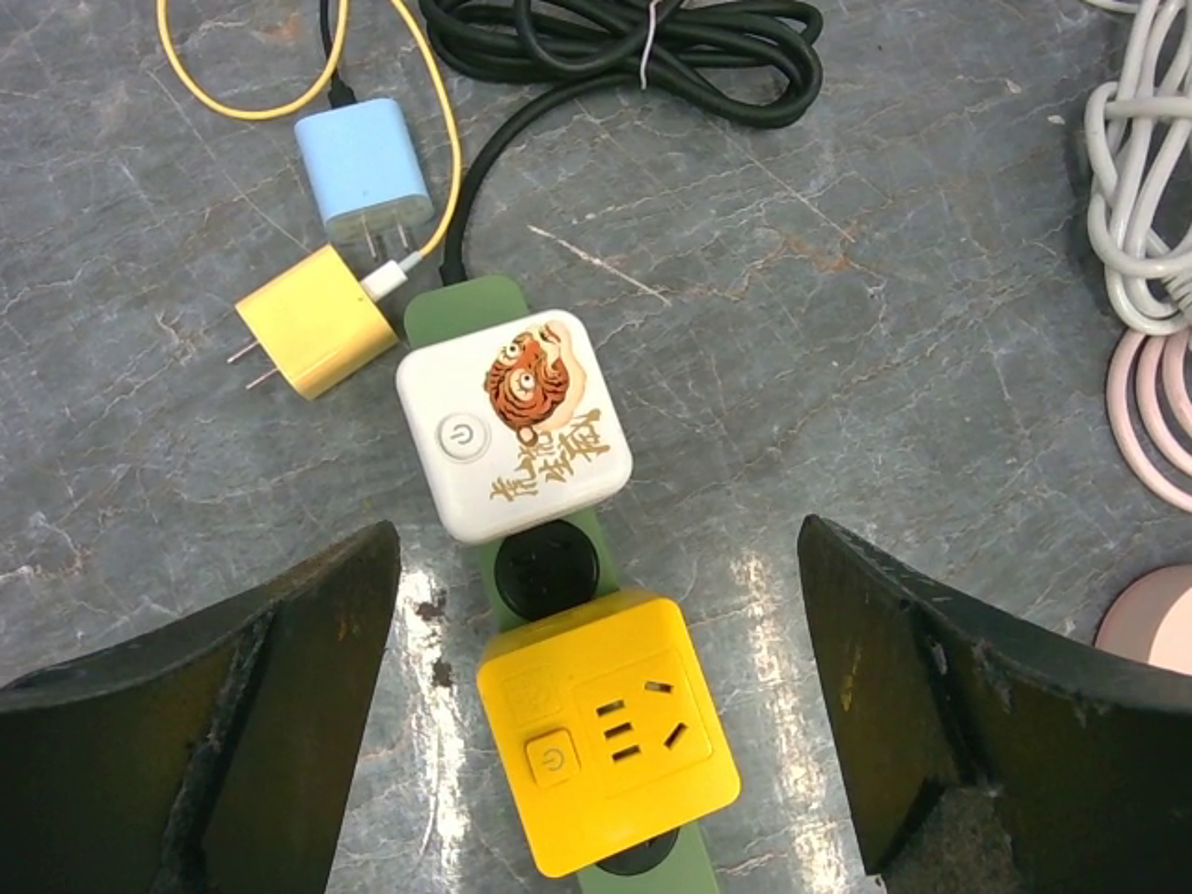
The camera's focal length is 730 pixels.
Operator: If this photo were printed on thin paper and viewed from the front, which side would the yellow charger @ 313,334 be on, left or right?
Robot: left
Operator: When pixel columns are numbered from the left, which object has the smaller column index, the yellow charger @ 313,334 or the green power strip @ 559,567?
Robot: the yellow charger
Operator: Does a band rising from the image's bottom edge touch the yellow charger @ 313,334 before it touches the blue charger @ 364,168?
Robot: yes
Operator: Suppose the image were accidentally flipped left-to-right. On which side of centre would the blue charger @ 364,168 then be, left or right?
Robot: right
